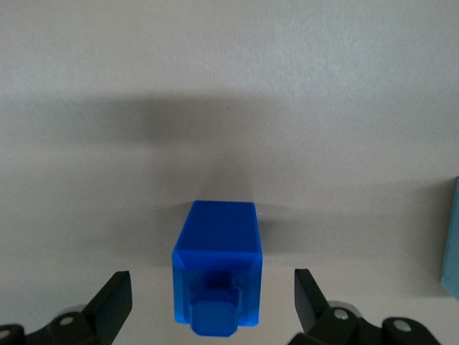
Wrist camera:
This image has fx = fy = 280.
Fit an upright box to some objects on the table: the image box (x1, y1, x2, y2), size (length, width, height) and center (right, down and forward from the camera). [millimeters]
- blue plastic block: [172, 201, 262, 336]; [45, 44, 85]; [-6, 51, 170] mm

